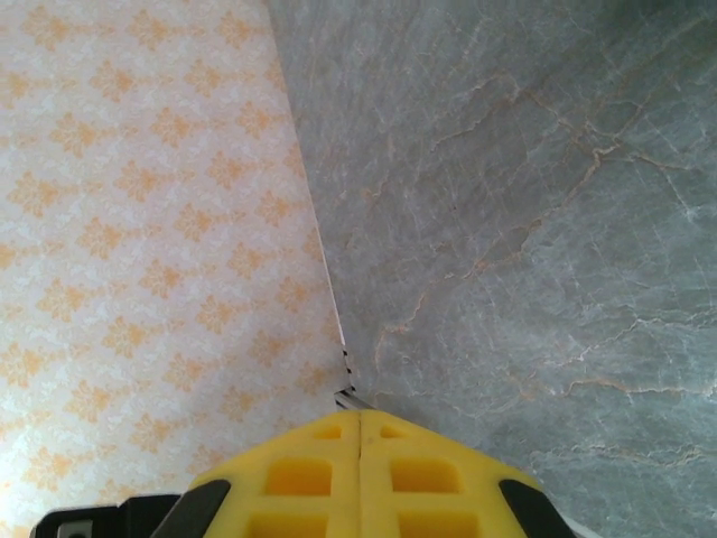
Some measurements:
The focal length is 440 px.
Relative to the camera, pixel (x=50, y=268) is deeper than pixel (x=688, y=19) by 397 millimeters.
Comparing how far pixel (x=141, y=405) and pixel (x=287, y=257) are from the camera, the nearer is pixel (x=141, y=405).
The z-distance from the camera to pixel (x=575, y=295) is 260 millimeters.
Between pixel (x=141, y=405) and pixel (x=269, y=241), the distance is 299 millimeters.
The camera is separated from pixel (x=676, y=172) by 196 millimeters.
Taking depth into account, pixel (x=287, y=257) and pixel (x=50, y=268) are 322 millimeters apart.
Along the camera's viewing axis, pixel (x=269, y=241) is 699 millimeters out.
